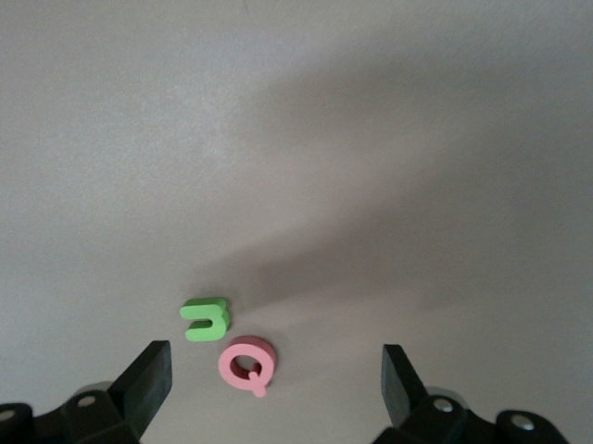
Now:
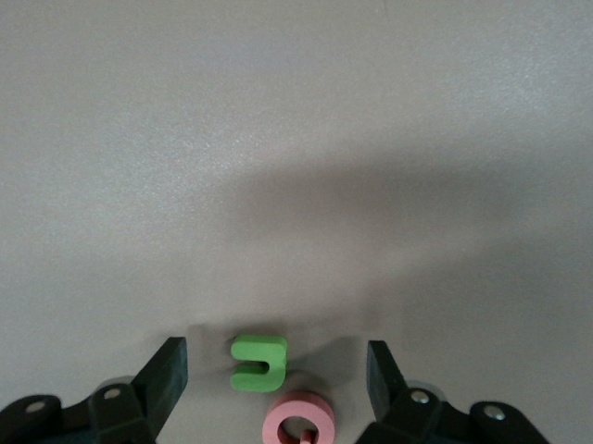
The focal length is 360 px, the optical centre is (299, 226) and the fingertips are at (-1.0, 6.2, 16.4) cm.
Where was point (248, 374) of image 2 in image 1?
[196, 329]
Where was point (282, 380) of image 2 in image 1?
[224, 331]
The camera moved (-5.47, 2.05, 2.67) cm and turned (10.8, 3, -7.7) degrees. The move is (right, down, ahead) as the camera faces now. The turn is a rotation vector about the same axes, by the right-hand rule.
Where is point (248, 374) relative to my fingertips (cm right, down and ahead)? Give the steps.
In image 1: (196, 329)
Lens distortion: small
Corrected for the turn = (196, 329) rotated by (-10.8, -3, 7.7) degrees = (148, 392)
Disparity in x = 148 - 248 = -100 px
Pixels from centre = 148 - 299 = -151 px
Depth = (focal length * move right - pixels from centre * move ahead) / disparity = (360 * (-5.47) - (-151) * 2.67) / (-100) = (-1969.2 - (-403.17)) / (-100) = -1566.03 / (-100) = 15.7 cm
Right of the camera = (x - centre x) * depth / focal length = (248 - 299) * 15.7 / 360 = -2.2 cm
Down from the camera = (y - centre y) * depth / focal length = (374 - 226) * 15.7 / 360 = 6.5 cm
From the fingertips = (right, down, depth) - fingertips = (-2.2, 6.5, 15.7) - (-1.0, 6.2, 16.4) = (-1.2, 0.3, -0.7) cm
Between the fingers? yes
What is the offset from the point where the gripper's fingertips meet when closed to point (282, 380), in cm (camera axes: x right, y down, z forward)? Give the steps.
In image 1: (224, 331)
Lens distortion: small
Corrected for the turn = (224, 331) rotated by (-10.8, -3, 7.7) degrees = (178, 398)
Disparity in x = 178 - 282 = -104 px
Pixels from centre = 178 - 299 = -121 px
Depth = (focal length * move right - pixels from centre * move ahead) / disparity = (360 * (-5.47) - (-121) * 2.67) / (-104) = (-1969.2 - (-323.07)) / (-104) = -1646.13 / (-104) = 15.8 cm
Right of the camera = (x - centre x) * depth / focal length = (282 - 299) * 15.8 / 360 = -0.7 cm
Down from the camera = (y - centre y) * depth / focal length = (380 - 226) * 15.8 / 360 = 6.8 cm
From the fingertips = (right, down, depth) - fingertips = (-0.7, 6.8, 15.8) - (-1.0, 6.2, 16.4) = (0.3, 0.6, -0.6) cm
Between the fingers? yes
